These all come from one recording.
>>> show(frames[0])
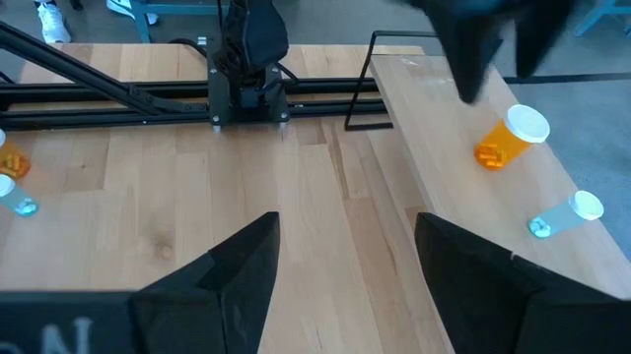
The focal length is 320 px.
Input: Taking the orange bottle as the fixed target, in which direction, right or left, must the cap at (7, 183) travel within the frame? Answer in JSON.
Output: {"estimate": "right"}
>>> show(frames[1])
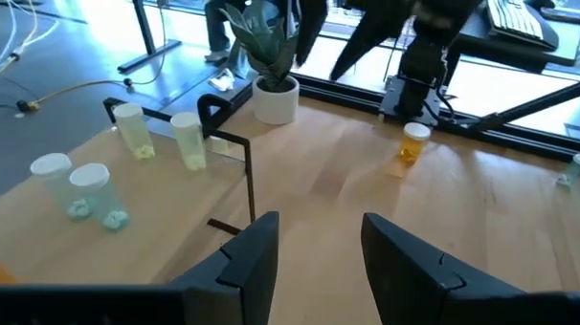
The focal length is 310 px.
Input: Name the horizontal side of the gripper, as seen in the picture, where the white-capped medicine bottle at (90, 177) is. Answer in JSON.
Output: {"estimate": "left"}
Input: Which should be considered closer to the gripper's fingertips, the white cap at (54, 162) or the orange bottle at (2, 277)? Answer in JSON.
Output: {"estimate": "orange bottle"}
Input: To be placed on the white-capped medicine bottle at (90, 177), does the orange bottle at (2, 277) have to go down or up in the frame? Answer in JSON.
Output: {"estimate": "up"}
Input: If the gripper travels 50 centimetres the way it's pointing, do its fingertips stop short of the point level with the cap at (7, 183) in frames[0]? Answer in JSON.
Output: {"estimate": false}
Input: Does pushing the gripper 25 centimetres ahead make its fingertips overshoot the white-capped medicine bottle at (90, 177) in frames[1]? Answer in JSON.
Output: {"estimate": true}
